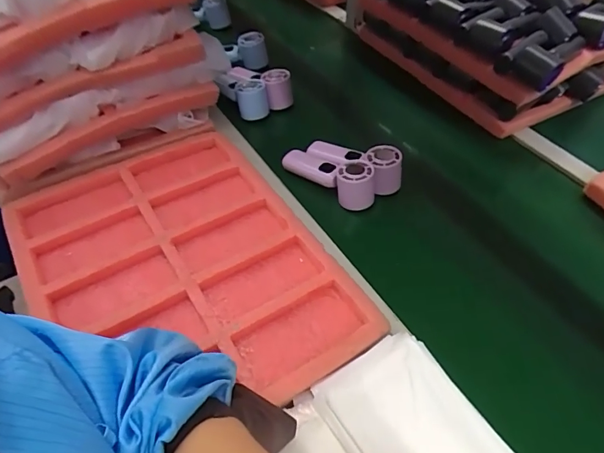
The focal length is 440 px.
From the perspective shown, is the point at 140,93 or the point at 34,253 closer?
the point at 34,253

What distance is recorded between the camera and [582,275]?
2.263 ft

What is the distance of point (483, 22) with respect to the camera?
760 mm

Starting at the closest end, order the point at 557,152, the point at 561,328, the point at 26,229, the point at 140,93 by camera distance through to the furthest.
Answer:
1. the point at 561,328
2. the point at 26,229
3. the point at 140,93
4. the point at 557,152

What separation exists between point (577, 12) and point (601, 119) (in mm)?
227

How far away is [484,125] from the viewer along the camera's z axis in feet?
2.60

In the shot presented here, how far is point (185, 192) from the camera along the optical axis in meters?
0.62

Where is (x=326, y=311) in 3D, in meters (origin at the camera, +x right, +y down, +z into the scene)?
(0.029, 0.100, 0.515)

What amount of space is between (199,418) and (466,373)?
38.6 cm

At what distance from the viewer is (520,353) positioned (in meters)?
0.55

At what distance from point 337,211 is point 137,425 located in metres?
0.46

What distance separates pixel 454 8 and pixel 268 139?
1.416 ft

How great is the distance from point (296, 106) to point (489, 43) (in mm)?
356

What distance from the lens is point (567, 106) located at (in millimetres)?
820

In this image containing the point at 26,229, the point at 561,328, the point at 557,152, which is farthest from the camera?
the point at 557,152

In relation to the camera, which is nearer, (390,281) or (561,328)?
(561,328)

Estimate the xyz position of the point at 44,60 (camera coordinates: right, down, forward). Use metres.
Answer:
(-0.325, -0.209, 0.550)

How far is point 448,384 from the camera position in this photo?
0.43 metres

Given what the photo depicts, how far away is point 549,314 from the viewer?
537 millimetres

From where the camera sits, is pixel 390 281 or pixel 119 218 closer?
pixel 119 218

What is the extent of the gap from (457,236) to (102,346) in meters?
0.50

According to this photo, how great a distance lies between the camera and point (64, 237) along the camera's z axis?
57.2 cm

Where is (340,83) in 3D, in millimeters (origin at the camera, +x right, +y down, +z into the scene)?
(80, -299, 912)
